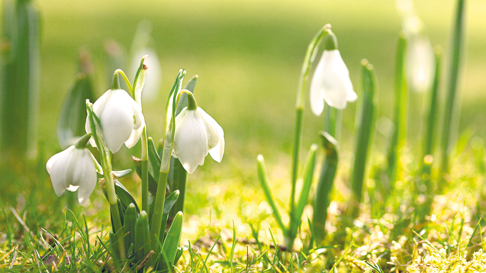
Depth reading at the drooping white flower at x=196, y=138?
6.6 inches
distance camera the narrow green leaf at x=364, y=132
9.7 inches
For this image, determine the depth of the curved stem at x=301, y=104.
8.8 inches
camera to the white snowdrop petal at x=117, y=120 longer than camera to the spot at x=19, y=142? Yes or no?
no
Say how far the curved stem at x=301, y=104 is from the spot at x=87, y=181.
3.8 inches
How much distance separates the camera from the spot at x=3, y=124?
12.0 inches
